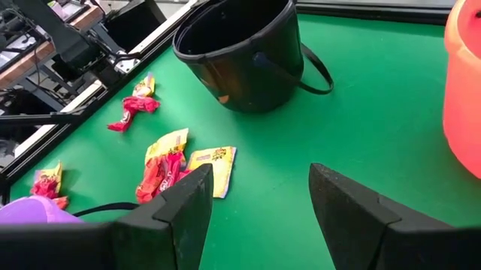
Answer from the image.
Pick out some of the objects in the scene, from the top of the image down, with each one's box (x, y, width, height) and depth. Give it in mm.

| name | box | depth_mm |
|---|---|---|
| black bucket | [173, 0, 161, 112] | 271 |
| orange bucket | [443, 0, 38, 178] | 176 |
| yellow candy packet | [132, 72, 23, 26] | 554 |
| red candy wrapper | [107, 74, 53, 58] | 518 |
| yellow candy packet | [145, 128, 44, 36] | 401 |
| yellow candy packet | [187, 146, 50, 53] | 347 |
| red candy wrapper | [136, 152, 53, 51] | 360 |
| yellow candy packet | [31, 162, 31, 37] | 466 |
| purple bucket | [0, 196, 83, 28] | 267 |

